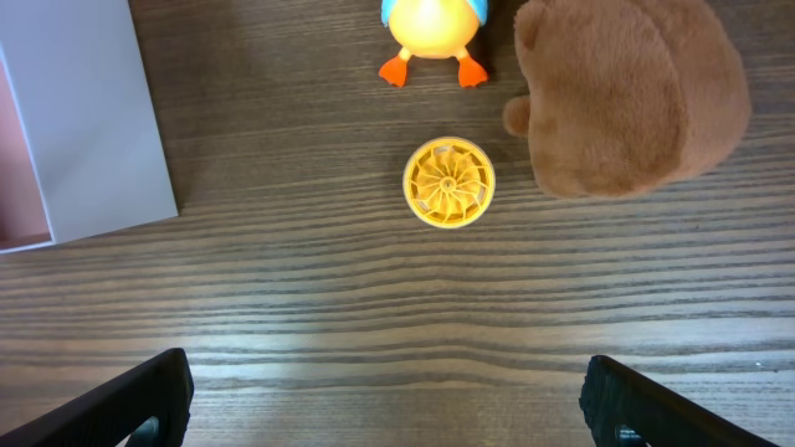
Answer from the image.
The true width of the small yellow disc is 5.1 cm.
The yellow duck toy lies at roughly 19.8 cm from the camera.
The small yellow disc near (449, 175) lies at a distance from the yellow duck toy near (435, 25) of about 7.7 cm.
